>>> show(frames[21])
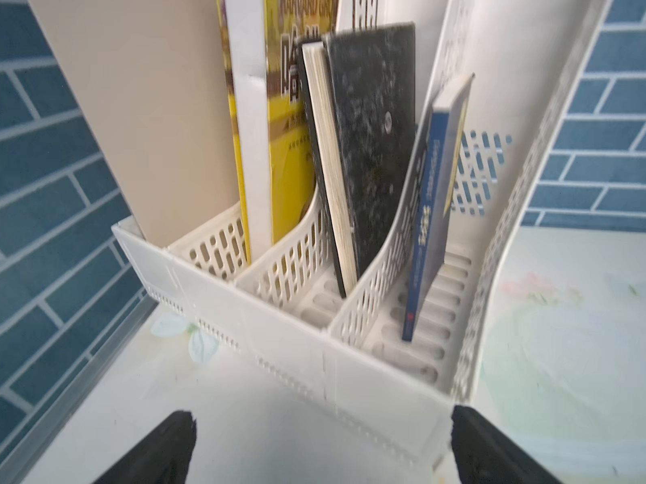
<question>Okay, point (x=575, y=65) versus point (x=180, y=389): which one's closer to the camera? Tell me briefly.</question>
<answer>The closer one is point (x=575, y=65).</answer>
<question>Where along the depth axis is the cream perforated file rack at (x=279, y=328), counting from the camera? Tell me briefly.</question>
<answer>Maybe 7.2 inches.</answer>
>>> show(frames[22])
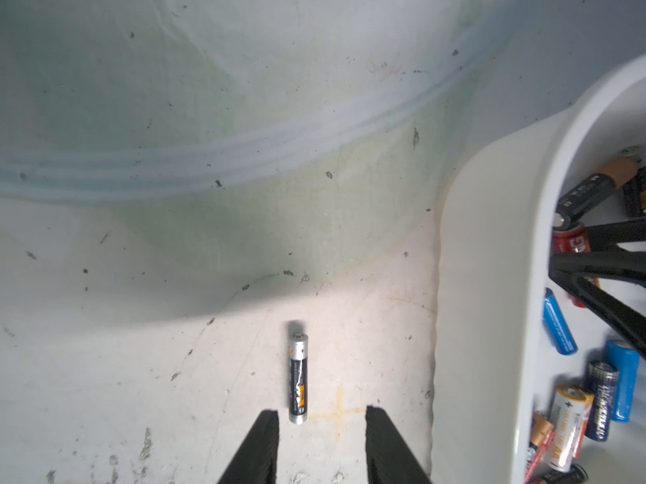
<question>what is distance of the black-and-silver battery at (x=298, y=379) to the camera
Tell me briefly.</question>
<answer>Depth: 5.1 inches.</answer>
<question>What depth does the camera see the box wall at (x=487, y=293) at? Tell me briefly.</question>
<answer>It's about 3.9 inches away.</answer>
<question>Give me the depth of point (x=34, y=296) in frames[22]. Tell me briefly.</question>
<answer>Roughly 4.4 inches from the viewpoint.</answer>
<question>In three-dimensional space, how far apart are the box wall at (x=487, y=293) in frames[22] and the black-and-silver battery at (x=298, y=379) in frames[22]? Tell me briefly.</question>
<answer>3.6 inches</answer>
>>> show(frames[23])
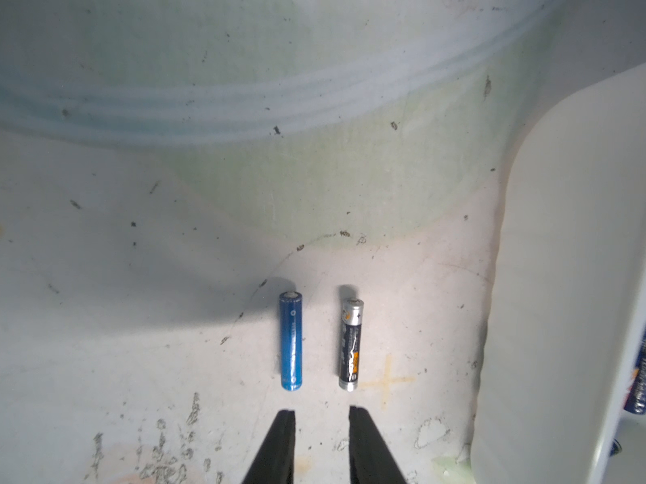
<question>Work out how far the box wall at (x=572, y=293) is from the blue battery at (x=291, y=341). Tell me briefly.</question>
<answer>Looks like 4.3 inches.</answer>
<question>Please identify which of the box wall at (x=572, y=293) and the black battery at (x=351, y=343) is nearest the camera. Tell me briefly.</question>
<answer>Pretty sure it's the box wall.</answer>
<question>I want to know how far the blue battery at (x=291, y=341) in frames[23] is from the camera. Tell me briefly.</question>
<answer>Its depth is about 4.7 inches.</answer>
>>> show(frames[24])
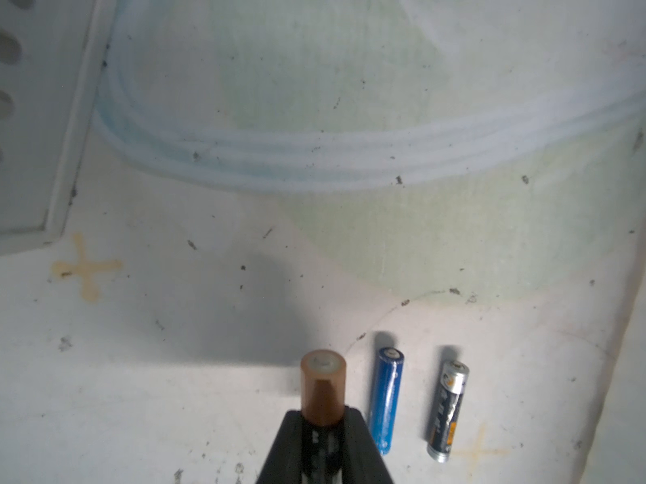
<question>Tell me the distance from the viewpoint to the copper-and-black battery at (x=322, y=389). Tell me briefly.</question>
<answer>3.1 inches.</answer>
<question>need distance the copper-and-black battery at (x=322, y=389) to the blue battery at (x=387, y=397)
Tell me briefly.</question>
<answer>Roughly 1.7 inches.</answer>
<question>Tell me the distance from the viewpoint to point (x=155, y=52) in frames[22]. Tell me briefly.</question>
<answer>The camera is 4.4 inches from point (x=155, y=52) in frames[22].</answer>
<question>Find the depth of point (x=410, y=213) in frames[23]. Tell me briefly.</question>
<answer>Somewhere near 5.0 inches.</answer>
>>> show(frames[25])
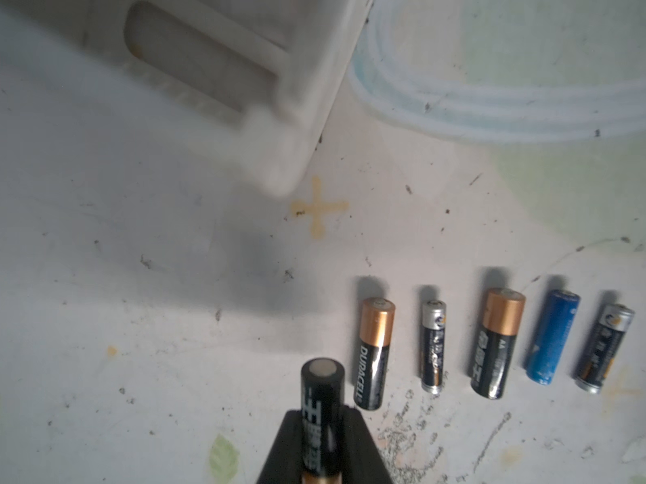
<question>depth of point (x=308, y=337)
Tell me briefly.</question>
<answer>5.0 inches from the camera.</answer>
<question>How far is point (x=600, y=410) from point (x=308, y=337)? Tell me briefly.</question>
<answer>I'd say 6.6 inches.</answer>
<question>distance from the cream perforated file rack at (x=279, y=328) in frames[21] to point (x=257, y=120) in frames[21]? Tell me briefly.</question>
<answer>roughly 5.5 inches</answer>
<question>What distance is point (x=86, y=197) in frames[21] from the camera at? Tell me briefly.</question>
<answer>It's 11.7 inches away.</answer>
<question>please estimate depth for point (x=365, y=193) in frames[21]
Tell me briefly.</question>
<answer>Its depth is about 9.4 inches.</answer>
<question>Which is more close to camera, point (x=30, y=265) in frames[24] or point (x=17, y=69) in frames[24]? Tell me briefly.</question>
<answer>That's point (x=17, y=69) in frames[24].</answer>
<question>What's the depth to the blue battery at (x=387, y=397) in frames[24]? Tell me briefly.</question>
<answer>Its depth is about 4.2 inches.</answer>
